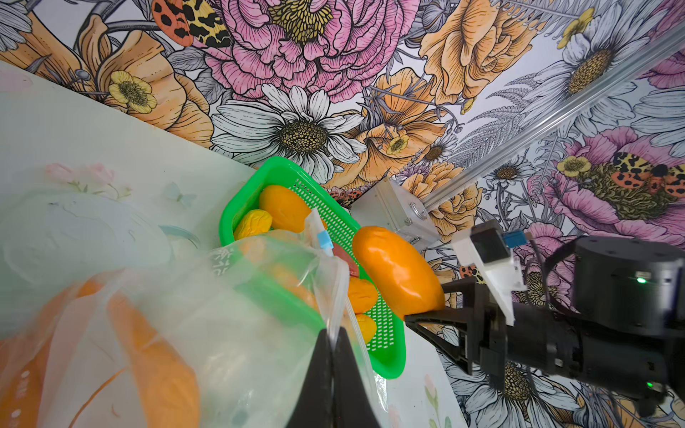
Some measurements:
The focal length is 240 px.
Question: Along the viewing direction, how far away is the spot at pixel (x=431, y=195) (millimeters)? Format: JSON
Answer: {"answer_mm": 885}

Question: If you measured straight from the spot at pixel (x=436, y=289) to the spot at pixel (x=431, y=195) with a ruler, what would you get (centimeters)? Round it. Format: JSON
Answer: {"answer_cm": 65}

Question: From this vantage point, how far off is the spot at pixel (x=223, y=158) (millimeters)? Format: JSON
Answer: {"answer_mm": 486}

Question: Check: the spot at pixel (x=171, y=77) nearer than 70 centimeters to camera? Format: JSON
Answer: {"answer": true}

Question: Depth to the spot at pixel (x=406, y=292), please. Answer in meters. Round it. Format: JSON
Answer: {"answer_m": 0.28}

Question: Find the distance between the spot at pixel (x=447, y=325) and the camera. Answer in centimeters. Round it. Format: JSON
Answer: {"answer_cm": 28}

